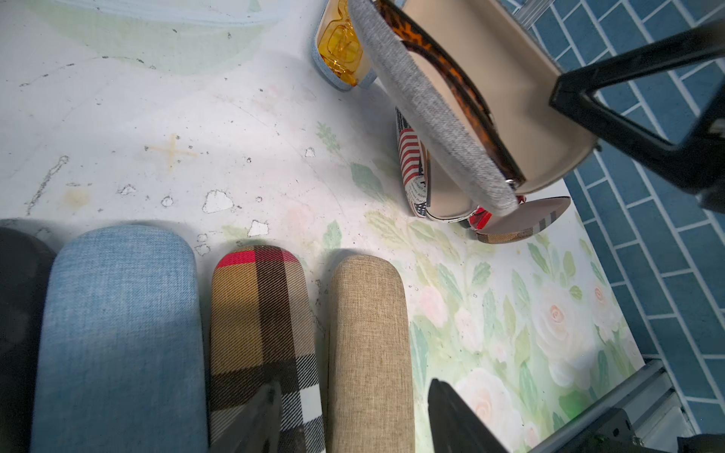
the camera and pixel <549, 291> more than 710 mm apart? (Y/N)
N
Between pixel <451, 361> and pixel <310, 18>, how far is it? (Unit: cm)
Just about 40.0 cm.
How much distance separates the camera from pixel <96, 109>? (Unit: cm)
Approximately 17.9 cm.
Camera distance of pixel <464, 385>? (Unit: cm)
24.7 cm or so.
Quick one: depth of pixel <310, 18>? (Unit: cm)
About 31.2 cm from the camera.
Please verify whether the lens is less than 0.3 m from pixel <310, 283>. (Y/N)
Y
